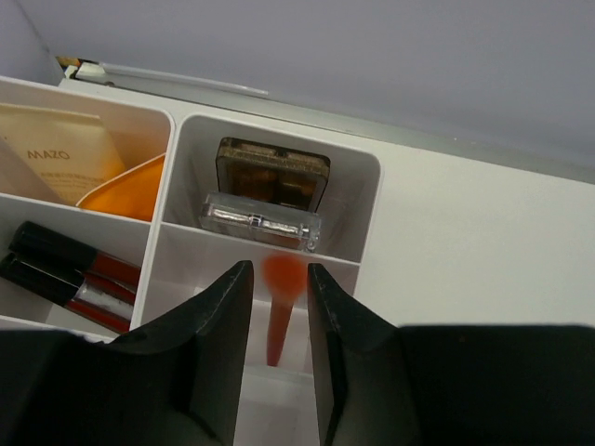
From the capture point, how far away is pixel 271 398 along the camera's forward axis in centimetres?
24.0

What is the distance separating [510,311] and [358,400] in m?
0.285

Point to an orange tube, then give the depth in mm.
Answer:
(129, 190), 172 mm

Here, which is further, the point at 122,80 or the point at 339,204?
the point at 122,80

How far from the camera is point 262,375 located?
0.241m

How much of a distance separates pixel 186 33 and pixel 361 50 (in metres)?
0.152

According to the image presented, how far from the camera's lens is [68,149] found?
162mm

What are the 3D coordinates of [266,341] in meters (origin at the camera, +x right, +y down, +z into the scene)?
(-0.019, 0.077, 0.248)

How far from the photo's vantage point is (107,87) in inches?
13.11

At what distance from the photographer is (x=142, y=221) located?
0.538ft

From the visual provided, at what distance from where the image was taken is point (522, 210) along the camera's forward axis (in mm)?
323

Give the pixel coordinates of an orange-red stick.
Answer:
(278, 325)

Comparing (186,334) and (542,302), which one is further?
(542,302)

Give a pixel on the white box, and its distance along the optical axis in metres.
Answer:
[372, 177], 0.171 metres

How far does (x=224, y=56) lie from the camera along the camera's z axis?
1.085ft

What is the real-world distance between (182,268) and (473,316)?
22.0 centimetres

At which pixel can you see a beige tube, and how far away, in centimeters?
(65, 157), 16.6 centimeters

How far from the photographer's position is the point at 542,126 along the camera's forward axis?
0.338 metres

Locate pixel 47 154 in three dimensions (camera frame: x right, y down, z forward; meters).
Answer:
(-0.113, -0.034, 0.165)

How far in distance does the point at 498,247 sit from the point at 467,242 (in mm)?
28

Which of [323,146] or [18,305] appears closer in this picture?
[323,146]
